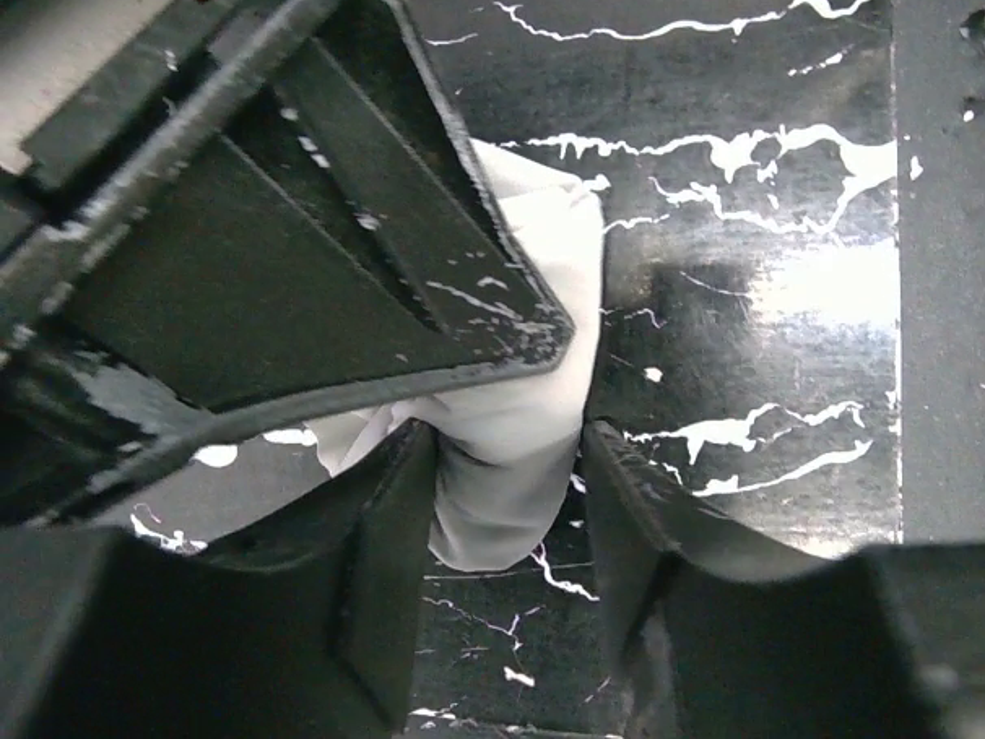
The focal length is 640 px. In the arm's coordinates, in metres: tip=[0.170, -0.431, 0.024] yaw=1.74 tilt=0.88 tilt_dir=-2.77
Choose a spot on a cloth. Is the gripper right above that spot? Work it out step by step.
Cloth: pixel (511, 434)
Where the gripper would land: (514, 437)
Error right in the picture ≈ 0.002 m
Error up in the picture ≈ 0.003 m
Picture right, in the arm's axes = (cos(yaw), sin(yaw)) = (cos(1.74), sin(1.74)) = (-0.168, 0.986)
Picture up, in the arm's axes = (-sin(yaw), cos(yaw)) = (-0.986, -0.168)
Move = error right × picture right + error up × picture up = 0.002 × (-0.168, 0.986) + 0.003 × (-0.986, -0.168) = (-0.003, 0.001) m
Goal = tip + move = (0.170, -0.431) + (-0.003, 0.001) = (0.167, -0.430) m
Length of the move = √((-0.003)² + 0.001²) = 0.003 m
Lined up (within 0.02 m)? 0.003 < 0.02, so yes
